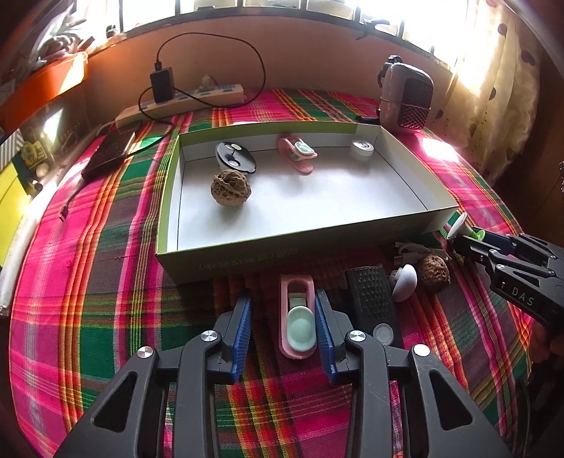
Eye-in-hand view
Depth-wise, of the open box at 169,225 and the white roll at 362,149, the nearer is the open box.
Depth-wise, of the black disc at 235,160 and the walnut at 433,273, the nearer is the walnut.
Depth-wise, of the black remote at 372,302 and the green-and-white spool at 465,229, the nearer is the black remote.
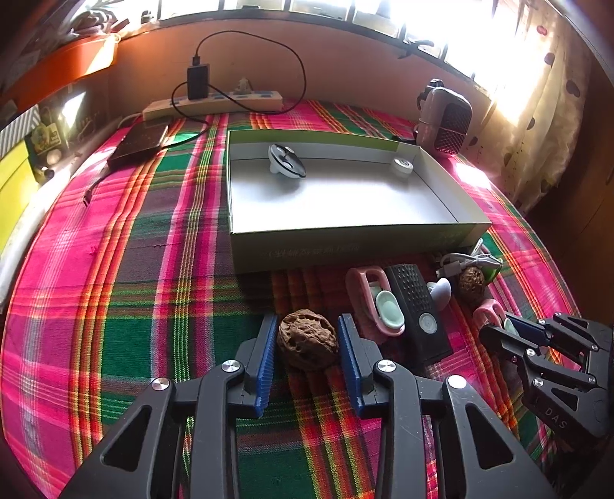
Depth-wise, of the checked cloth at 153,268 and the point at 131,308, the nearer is the point at 131,308.
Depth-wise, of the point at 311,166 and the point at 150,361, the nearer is the point at 150,361.
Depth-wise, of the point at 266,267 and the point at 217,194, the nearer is the point at 266,267.
